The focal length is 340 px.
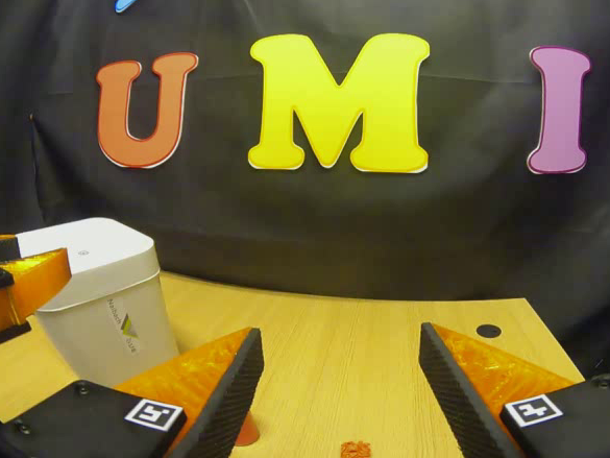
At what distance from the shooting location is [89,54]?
69.1 cm

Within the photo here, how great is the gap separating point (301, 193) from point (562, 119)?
0.586m

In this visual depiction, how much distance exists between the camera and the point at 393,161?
613 millimetres

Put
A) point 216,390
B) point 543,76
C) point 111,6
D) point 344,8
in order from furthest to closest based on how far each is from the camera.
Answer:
point 111,6 → point 344,8 → point 543,76 → point 216,390

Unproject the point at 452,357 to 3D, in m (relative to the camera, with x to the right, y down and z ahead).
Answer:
(0.056, 0.060, 0.114)

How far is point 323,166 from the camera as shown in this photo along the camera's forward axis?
646 millimetres

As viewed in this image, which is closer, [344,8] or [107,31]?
[344,8]

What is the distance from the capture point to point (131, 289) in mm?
370

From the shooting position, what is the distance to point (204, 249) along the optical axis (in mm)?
772

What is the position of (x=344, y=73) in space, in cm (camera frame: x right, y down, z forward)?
(7.4, -34.8, 58.8)

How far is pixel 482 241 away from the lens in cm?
62.9

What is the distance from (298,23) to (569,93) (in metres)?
0.619

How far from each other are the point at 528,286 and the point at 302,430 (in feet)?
1.958

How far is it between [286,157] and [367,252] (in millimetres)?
283

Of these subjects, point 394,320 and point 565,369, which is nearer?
point 565,369

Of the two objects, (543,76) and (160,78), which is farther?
(160,78)

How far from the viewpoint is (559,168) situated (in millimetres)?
529

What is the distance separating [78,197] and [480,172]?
1047mm

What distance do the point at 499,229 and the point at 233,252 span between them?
23.34 inches

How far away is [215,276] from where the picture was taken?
80.2 cm

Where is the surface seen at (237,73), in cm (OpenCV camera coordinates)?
(-15.7, -37.5, 63.7)

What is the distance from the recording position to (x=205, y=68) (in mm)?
649

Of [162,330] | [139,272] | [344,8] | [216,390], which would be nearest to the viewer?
[216,390]
